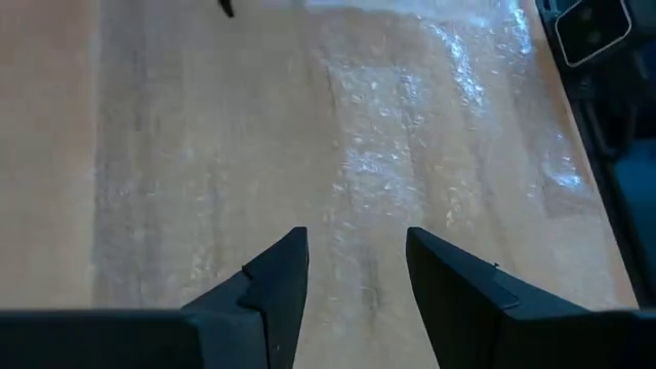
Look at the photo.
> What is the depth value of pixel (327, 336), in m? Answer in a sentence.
In camera coordinates, pixel (327, 336) has a depth of 0.168 metres.
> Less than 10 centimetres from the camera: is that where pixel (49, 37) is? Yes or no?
no
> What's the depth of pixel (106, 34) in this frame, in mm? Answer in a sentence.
The camera sees pixel (106, 34) at a depth of 190 millimetres.
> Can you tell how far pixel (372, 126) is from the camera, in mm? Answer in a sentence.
The estimated depth of pixel (372, 126) from the camera is 207 millimetres.
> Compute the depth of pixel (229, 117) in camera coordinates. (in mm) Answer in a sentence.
Pixel (229, 117) lies at roughly 190 millimetres from the camera.
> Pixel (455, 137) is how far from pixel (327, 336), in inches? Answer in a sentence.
The straight-line distance between pixel (327, 336) and pixel (455, 137) is 5.7 inches.
